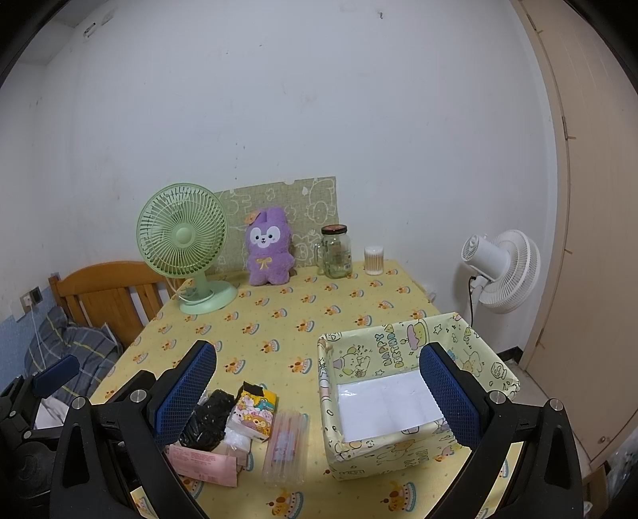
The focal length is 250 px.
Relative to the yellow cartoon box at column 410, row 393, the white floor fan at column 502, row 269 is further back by 32.1 cm.
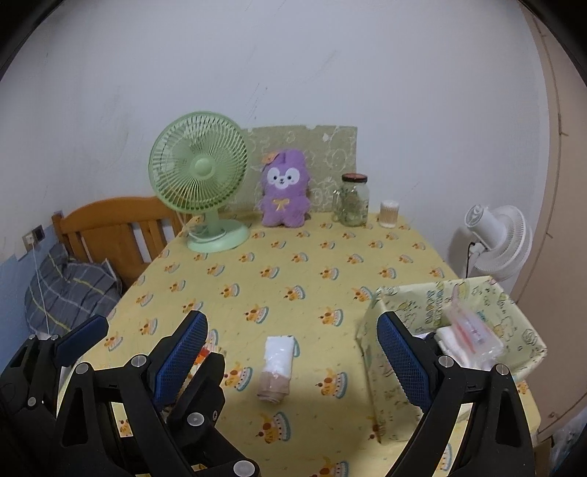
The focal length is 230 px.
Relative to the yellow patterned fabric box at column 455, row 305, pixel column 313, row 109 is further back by 33.1 cm.
